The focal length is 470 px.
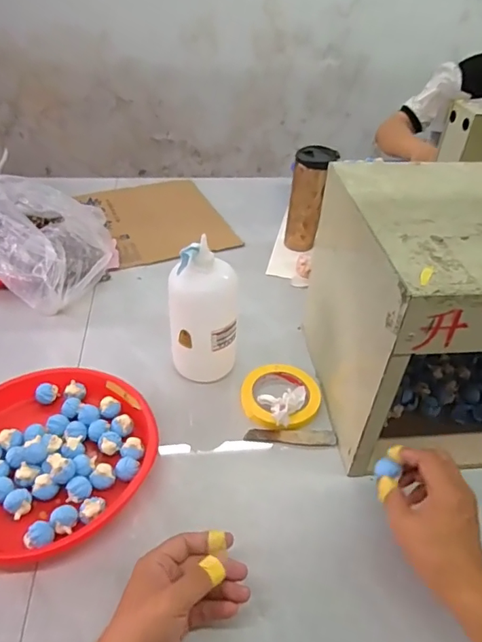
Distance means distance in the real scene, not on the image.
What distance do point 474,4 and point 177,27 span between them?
114.7cm

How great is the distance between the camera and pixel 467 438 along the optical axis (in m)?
0.61

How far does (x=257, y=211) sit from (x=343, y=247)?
0.59m

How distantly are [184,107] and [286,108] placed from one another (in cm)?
44.4

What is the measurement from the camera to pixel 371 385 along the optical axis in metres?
0.49

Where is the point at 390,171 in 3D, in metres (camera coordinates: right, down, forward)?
(0.187, -0.187, 0.594)

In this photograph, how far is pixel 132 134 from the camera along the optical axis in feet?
6.80

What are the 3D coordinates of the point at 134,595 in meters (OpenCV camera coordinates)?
(-0.091, 0.234, 0.404)

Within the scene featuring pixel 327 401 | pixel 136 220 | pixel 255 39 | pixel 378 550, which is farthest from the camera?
pixel 255 39

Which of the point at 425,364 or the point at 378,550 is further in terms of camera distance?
the point at 425,364

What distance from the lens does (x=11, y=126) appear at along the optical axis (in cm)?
199.4

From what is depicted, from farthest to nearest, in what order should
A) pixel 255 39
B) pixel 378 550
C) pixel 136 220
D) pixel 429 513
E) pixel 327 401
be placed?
1. pixel 255 39
2. pixel 136 220
3. pixel 327 401
4. pixel 378 550
5. pixel 429 513

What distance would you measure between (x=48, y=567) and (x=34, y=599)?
0.03 meters

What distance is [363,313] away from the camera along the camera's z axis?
1.698 feet

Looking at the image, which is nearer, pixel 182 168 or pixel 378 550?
pixel 378 550

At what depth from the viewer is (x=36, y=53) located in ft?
6.23

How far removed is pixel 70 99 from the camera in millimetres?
2012

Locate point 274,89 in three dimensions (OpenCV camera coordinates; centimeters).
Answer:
(14.4, -98.9, 203.0)

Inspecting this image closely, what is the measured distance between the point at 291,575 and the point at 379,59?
2.11 meters

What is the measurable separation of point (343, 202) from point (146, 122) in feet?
5.68

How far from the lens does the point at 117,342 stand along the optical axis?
73.9 cm

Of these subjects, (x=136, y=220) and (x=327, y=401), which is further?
(x=136, y=220)

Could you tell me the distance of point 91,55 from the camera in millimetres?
1933
